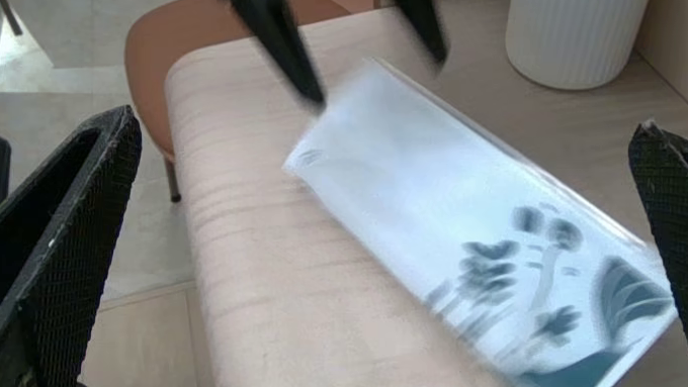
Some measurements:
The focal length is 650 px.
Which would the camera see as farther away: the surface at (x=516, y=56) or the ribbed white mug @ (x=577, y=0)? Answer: the surface at (x=516, y=56)
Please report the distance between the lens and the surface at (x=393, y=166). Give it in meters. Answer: around 0.387 meters
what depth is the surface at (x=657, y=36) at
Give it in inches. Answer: around 18.7 inches
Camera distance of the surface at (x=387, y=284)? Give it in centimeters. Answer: around 38.1 centimeters
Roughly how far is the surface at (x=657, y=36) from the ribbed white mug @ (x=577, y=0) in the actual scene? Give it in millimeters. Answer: around 97 millimeters
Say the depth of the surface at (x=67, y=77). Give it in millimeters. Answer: around 1758 millimeters
